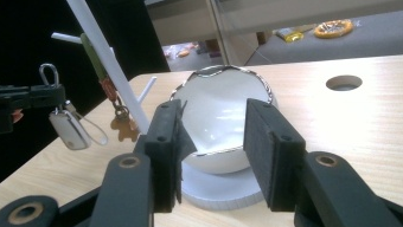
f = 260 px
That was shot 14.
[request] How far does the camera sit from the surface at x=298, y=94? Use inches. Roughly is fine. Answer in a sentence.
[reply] The camera is 17 inches from the surface at x=298, y=94.
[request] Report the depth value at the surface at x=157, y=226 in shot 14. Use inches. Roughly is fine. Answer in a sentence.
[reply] The depth is 12 inches.
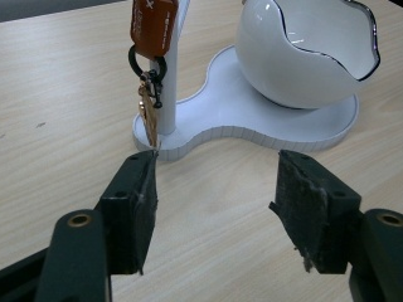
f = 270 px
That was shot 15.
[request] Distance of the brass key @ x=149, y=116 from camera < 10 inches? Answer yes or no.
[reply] yes
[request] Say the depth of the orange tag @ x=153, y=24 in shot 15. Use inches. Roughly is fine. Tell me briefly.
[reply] 6 inches or so.
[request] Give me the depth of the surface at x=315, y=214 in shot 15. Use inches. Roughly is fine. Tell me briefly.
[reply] Around 3 inches.
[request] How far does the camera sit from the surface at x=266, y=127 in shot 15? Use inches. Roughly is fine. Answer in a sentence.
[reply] It's roughly 10 inches from the lens.
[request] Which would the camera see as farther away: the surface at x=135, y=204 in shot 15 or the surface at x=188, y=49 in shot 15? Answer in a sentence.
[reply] It's the surface at x=188, y=49 in shot 15.
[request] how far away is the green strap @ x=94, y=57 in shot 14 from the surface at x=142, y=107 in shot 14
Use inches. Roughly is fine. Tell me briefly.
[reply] ~9 inches
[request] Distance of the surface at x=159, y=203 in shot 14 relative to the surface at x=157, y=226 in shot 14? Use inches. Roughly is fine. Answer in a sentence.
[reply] It comes to 9 inches.
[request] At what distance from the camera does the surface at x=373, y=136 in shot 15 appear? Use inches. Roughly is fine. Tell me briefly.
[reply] Somewhere near 11 inches.
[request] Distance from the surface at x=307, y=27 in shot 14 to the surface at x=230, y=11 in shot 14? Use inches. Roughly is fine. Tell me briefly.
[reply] About 40 inches.
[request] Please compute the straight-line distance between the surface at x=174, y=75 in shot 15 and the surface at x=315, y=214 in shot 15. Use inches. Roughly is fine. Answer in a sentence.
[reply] The distance is about 6 inches.
